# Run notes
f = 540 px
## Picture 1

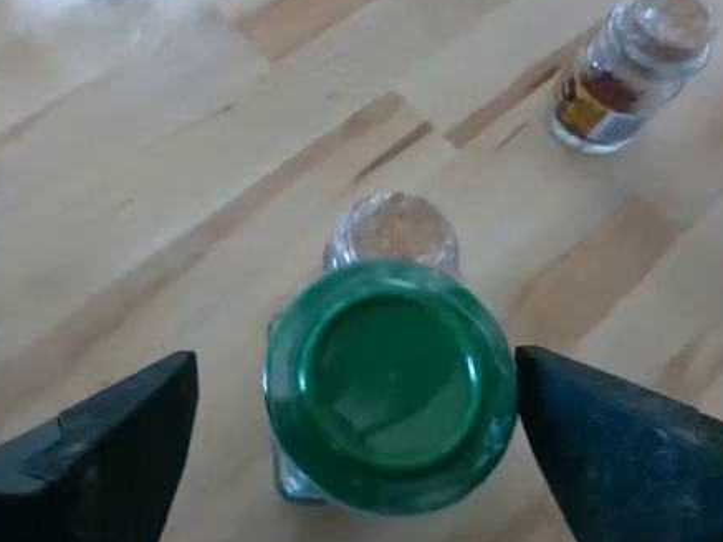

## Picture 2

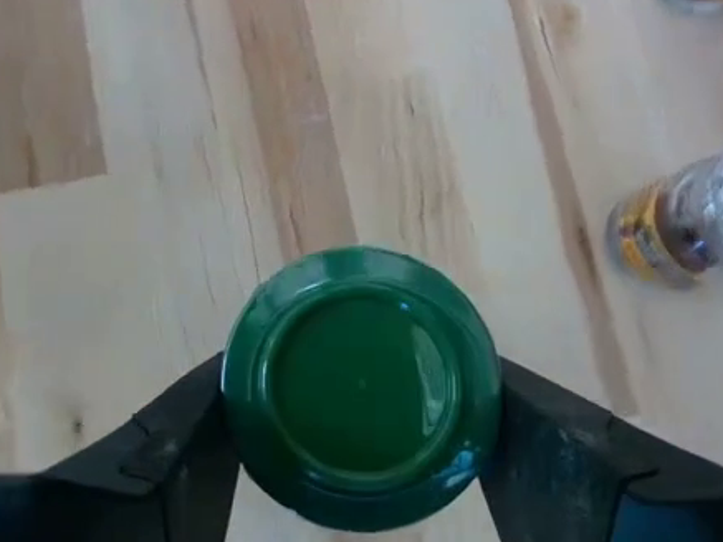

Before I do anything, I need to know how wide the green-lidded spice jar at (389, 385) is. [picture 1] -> roughly 1.7 inches
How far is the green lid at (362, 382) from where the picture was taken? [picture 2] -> Somewhere near 3.2 inches.
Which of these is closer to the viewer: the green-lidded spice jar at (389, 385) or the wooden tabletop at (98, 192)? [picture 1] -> Looks like the green-lidded spice jar.
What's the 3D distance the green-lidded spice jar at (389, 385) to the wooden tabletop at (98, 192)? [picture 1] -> Looks like 6.7 inches.
